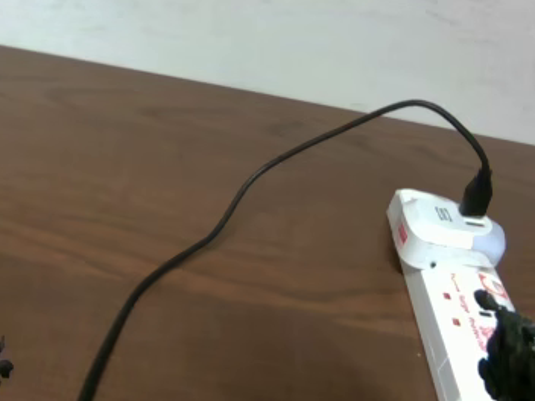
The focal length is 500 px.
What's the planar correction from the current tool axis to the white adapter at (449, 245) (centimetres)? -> right: 14.6 cm / down: 9.6 cm
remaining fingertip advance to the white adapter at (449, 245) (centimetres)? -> 21.1 cm
